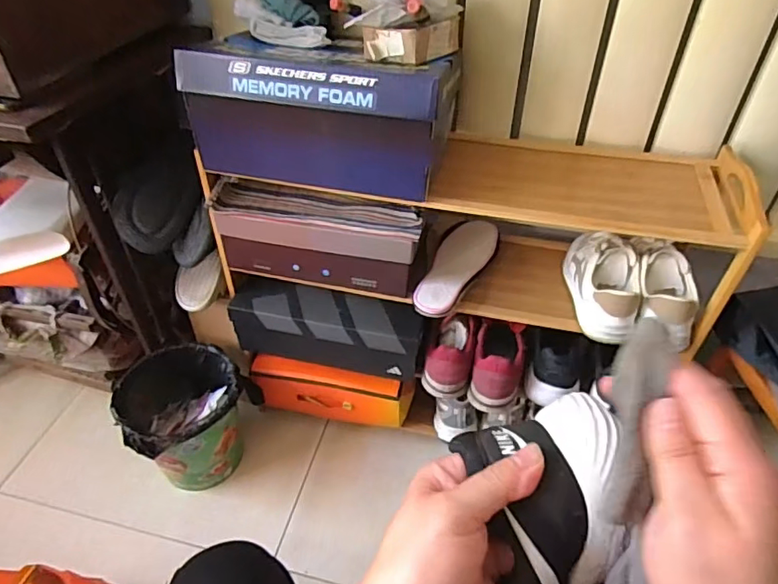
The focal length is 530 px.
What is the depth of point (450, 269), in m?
0.889
